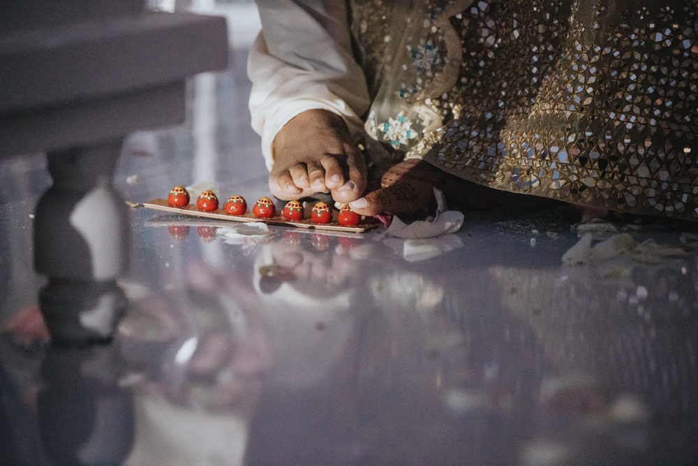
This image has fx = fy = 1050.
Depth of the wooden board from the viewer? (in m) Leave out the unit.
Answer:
1.028
